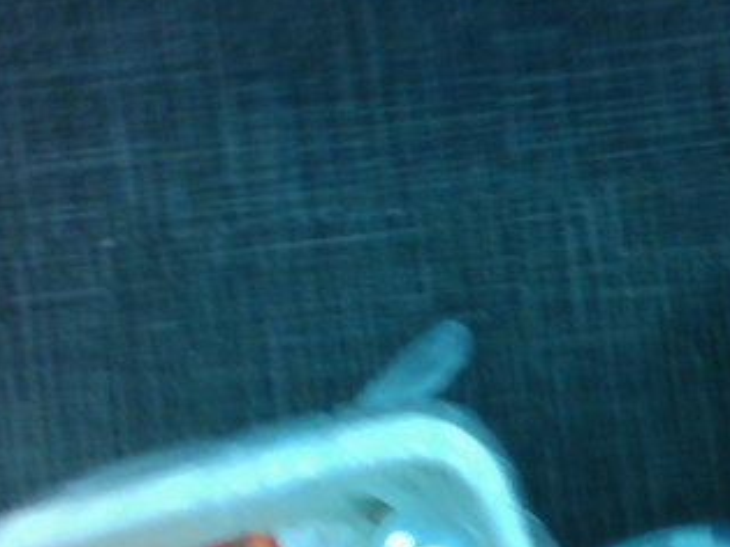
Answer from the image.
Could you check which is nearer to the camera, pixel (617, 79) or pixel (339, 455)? pixel (339, 455)
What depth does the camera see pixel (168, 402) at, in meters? around 0.908 metres
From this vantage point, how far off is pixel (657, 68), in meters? around 0.897 metres
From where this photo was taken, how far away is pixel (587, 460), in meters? around 0.873 metres
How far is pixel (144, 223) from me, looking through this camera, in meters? around 0.927 metres
